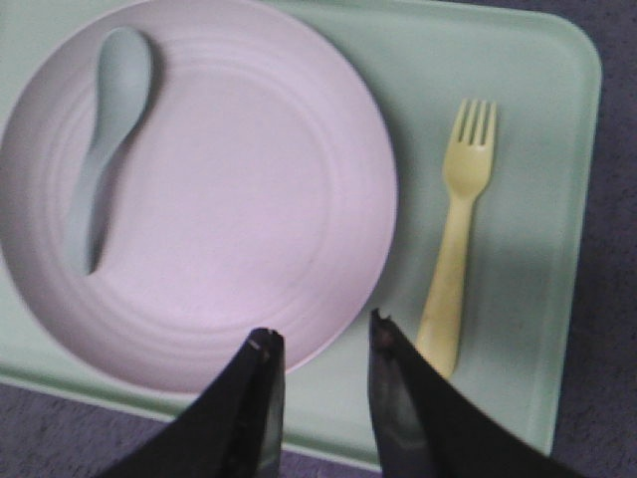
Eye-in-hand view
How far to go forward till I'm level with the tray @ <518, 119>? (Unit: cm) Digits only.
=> 18.3
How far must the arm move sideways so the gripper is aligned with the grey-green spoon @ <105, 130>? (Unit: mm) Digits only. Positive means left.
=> +127
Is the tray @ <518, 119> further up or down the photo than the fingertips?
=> up
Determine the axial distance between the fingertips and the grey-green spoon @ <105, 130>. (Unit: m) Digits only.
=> 0.190
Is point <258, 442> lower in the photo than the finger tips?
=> yes
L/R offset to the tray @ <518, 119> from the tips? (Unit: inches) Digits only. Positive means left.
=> -4.3
